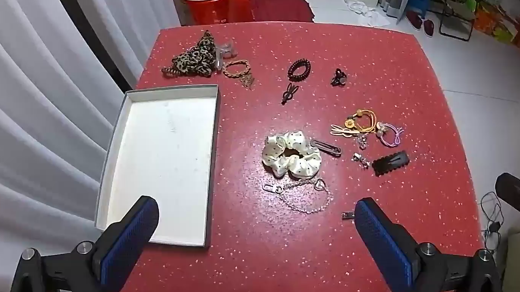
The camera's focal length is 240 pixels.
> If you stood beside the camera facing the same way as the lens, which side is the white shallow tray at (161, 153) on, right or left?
left
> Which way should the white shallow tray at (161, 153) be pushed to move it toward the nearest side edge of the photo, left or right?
left
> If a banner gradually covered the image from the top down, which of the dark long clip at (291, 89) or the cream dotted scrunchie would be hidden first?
the dark long clip
